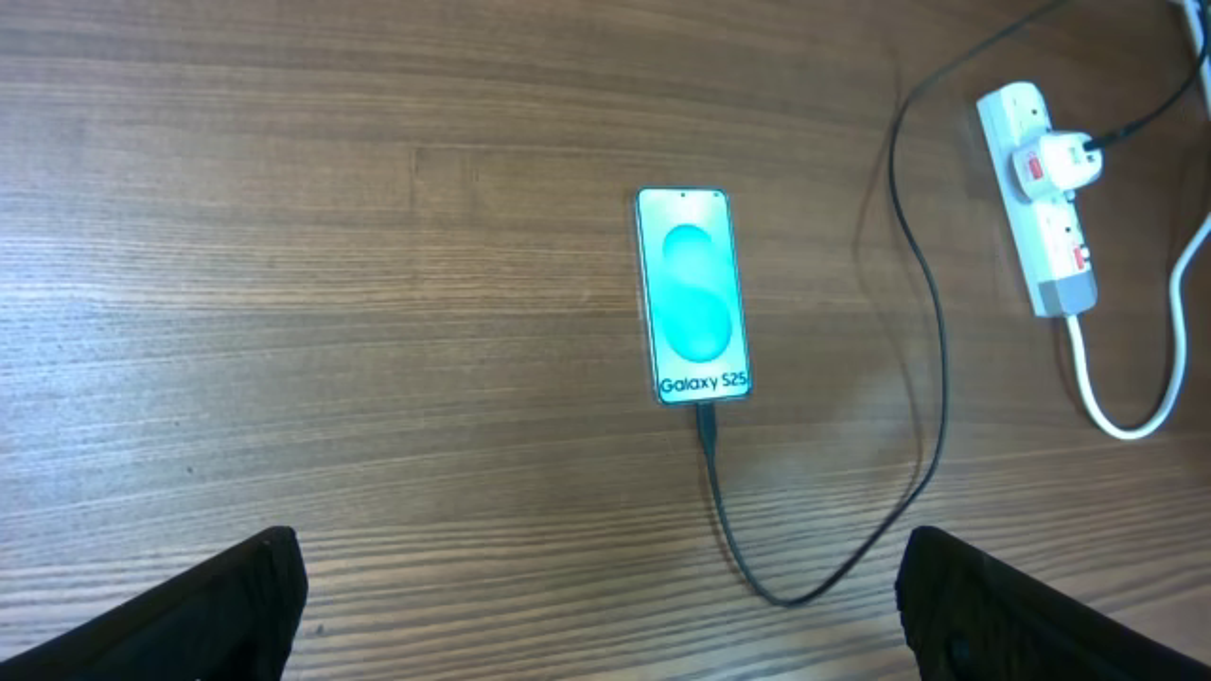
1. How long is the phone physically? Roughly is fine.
The length of the phone is about 0.15 meters.
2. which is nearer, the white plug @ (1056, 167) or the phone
Comparing how far the white plug @ (1056, 167) and the phone are from the camera, the nearer is the phone.
